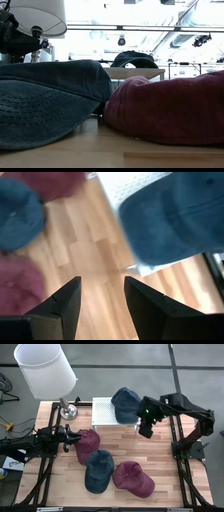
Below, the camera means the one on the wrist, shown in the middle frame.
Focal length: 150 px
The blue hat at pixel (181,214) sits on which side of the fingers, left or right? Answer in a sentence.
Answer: Relative to the gripper, the blue hat at pixel (181,214) is on the right.
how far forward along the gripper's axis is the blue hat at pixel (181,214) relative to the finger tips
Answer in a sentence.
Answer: In the pointing direction, the distance still to close between the jaws and the blue hat at pixel (181,214) is 6.3 inches.
